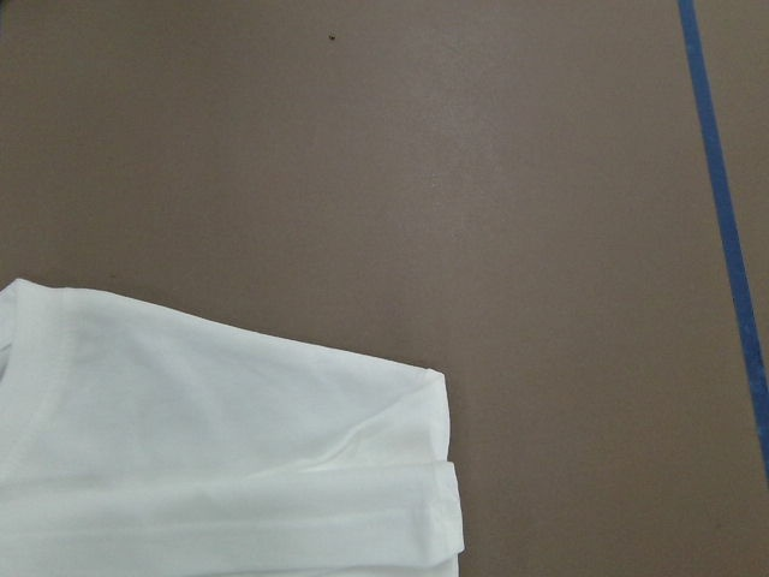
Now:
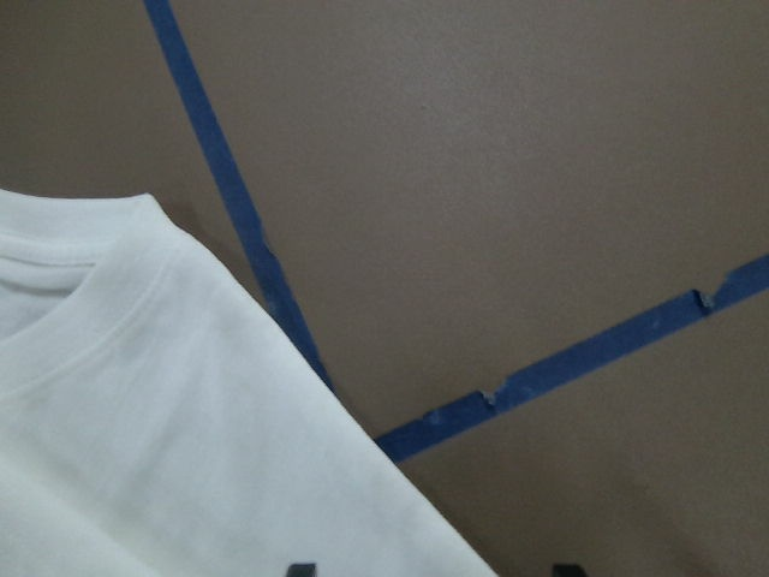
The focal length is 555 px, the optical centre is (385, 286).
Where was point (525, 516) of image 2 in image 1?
out of view
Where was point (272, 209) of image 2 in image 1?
out of view
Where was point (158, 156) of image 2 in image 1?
out of view
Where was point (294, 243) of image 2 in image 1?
out of view
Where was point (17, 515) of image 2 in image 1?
out of view
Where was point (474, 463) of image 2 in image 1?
out of view
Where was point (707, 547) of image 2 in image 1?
out of view
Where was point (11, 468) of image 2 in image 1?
out of view
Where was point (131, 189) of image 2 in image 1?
out of view
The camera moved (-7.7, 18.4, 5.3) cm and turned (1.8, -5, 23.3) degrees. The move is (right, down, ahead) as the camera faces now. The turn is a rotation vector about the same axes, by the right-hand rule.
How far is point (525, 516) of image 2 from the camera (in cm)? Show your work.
Match in image 1: out of view, so can't triangulate
Depth ≈ 16.9 cm
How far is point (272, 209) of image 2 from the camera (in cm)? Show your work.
Match in image 1: out of view, so can't triangulate
Depth ≈ 20.7 cm
